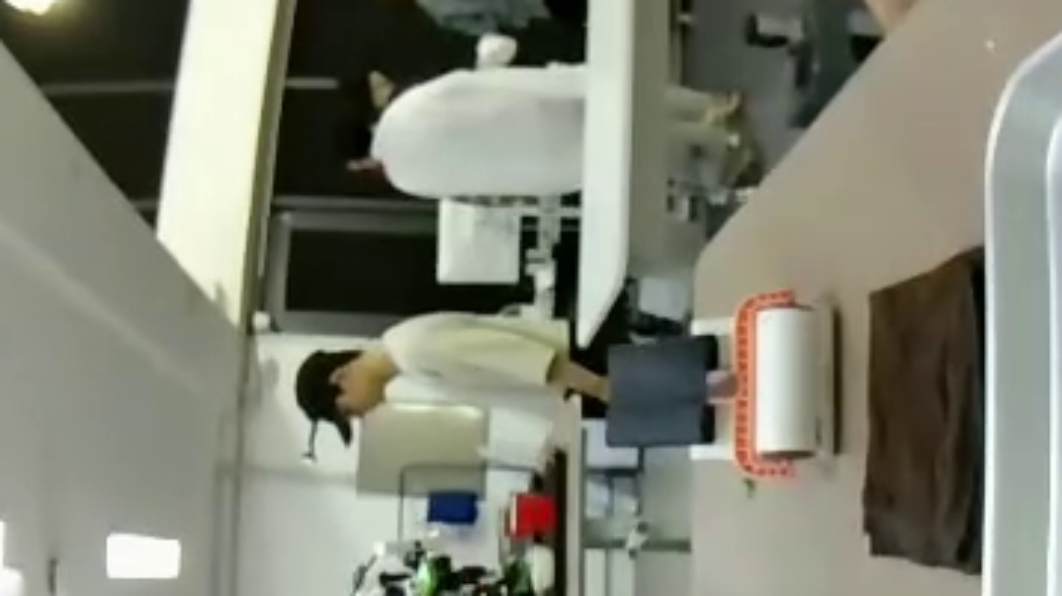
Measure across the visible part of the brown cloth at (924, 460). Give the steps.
Real size ≈ 16.8 cm
Endpoints: (924, 274), (924, 564)
Size in pixels = 564 − 274 = 290 px
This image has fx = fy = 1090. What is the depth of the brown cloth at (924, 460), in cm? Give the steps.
Distance from the camera = focal length × real size / size in pixels = 1090 × 16.8 / 290 = 63.1 cm
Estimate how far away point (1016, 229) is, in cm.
47.8
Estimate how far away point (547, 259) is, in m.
5.46
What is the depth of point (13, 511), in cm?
314.2
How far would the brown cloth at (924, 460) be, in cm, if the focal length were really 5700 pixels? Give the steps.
Distance from the camera = focal length × real size / size in pixels = 5700 × 16.8 / 290 = 330.2 cm
